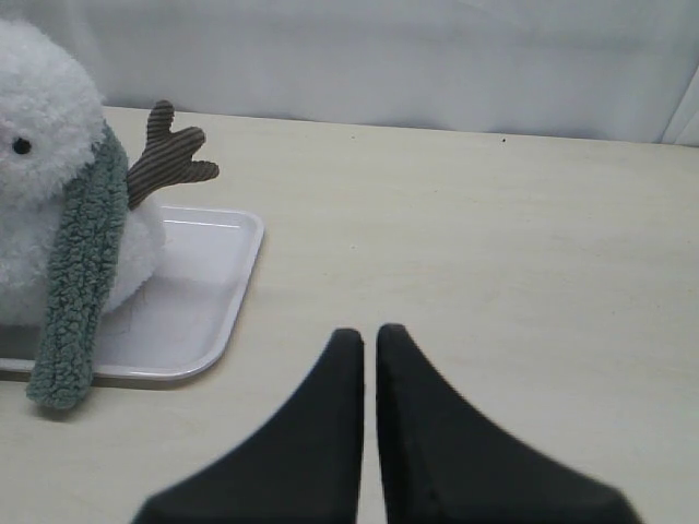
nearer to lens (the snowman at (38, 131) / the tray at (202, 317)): the snowman
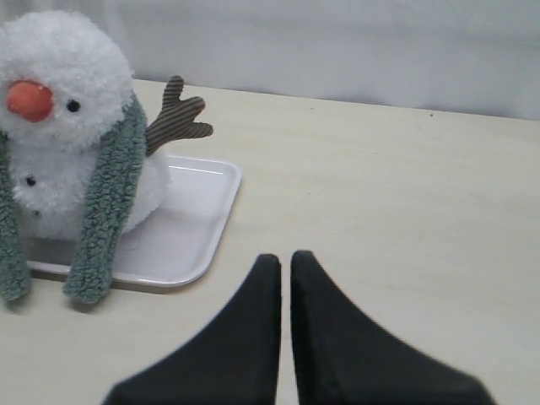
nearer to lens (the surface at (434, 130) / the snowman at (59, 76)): the snowman at (59, 76)
